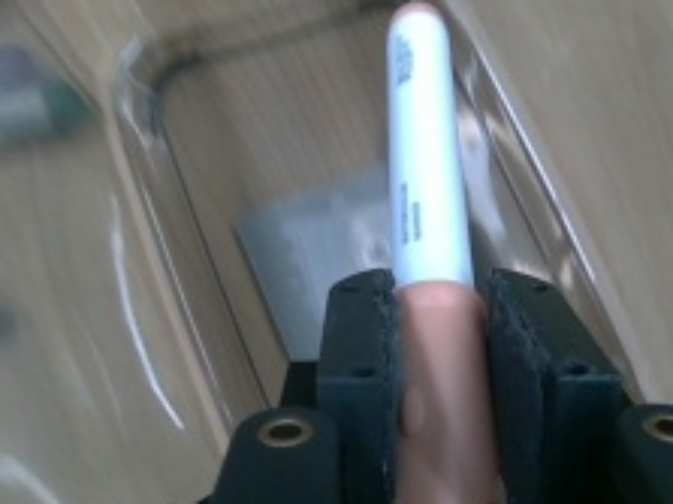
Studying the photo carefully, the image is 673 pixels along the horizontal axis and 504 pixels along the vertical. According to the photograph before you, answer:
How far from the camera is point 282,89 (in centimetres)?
22.4

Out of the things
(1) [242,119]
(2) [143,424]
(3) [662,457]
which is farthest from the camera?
(1) [242,119]

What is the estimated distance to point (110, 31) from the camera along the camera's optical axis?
227mm

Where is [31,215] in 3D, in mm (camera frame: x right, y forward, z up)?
(-94, 209, 11)

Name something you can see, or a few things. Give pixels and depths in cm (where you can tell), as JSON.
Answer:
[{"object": "clear plastic container", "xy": [182, 200]}, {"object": "pinkish cap", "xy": [445, 396], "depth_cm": 9.0}]

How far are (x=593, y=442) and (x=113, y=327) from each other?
161 millimetres

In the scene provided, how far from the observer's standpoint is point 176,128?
219mm

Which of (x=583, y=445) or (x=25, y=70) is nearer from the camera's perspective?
(x=583, y=445)

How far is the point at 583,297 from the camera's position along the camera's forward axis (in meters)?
0.208

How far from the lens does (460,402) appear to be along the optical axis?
90mm

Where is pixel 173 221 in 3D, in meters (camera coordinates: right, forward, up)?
(-0.051, 0.211, 0.009)

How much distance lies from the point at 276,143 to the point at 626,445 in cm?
17.1

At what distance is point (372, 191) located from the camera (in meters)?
0.215

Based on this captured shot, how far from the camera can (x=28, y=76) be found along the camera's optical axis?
0.705 feet

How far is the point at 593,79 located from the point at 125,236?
0.168m

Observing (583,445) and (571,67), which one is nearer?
(583,445)

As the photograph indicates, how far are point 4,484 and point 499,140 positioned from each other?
18.4cm

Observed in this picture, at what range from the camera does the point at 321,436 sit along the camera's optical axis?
68 millimetres
